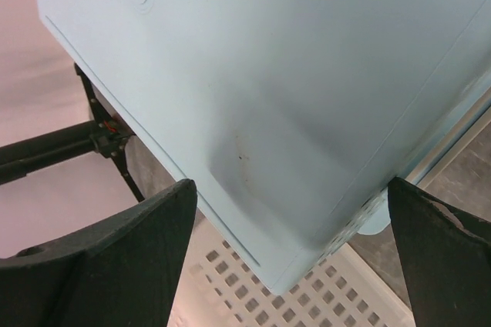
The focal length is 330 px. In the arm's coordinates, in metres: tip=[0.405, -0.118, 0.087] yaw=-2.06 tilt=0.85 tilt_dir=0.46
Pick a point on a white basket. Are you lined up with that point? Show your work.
White basket: at (341, 296)
Spot straight below the gripper: (290, 184)
Offset right in the image ≈ 0.000 m
Offset up in the image ≈ -0.113 m
Image right, in the arm's axes = (cos(yaw), sin(yaw)) = (cos(-2.06), sin(-2.06)) = (-0.470, -0.883)
Image up, in the arm's axes = (-sin(yaw), cos(yaw)) = (0.883, -0.470)
Move = offset right × image right + offset up × image up = 0.000 × (-0.470, -0.883) + (-0.113) × (0.883, -0.470) = (-0.100, 0.053) m
New position = tip + move = (0.405, -0.118) + (-0.100, 0.053) = (0.305, -0.065) m
Distance to move = √((-0.100)² + 0.053²) = 0.113 m
Lined up (within 0.02 m)? 0.113 ≥ 0.02, so no
